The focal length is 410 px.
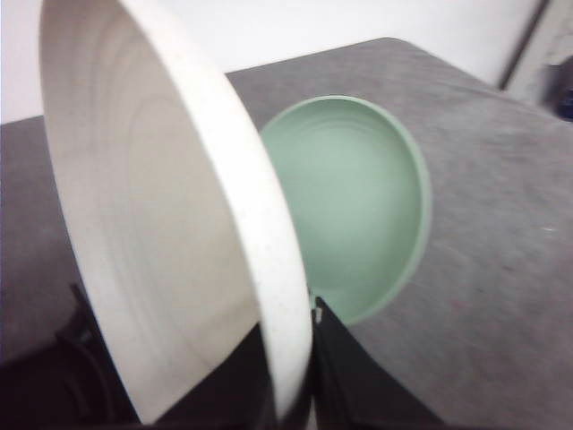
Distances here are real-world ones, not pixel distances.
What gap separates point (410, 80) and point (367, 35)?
0.15m

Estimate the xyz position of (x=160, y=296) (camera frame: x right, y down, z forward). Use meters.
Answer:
(-0.068, 0.041, 0.203)

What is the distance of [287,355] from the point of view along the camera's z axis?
84 millimetres

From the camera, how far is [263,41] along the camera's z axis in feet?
2.37

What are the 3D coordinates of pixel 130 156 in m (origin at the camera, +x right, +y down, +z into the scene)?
(-0.071, -0.025, 0.172)

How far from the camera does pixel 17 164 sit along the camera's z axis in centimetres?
48.7

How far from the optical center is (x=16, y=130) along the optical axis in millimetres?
532

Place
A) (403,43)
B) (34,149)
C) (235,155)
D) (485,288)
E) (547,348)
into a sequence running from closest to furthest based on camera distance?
1. (235,155)
2. (547,348)
3. (485,288)
4. (34,149)
5. (403,43)

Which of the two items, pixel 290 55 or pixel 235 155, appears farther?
pixel 290 55

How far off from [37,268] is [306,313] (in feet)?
1.28

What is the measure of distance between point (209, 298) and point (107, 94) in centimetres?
9.0

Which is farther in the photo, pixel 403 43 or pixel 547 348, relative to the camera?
pixel 403 43

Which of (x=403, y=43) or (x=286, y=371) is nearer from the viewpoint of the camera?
(x=286, y=371)

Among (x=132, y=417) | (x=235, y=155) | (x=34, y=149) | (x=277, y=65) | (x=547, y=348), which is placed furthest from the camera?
(x=277, y=65)

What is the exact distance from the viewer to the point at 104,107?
0.546ft

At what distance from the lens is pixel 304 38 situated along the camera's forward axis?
0.77 meters

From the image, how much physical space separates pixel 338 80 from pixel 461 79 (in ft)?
0.83

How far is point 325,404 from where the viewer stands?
0.291 ft

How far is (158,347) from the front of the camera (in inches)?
8.21

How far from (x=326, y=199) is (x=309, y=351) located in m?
0.29

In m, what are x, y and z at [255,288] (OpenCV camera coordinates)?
(-0.008, 0.014, 0.075)

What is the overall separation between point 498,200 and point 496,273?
136mm

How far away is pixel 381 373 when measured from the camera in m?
0.08
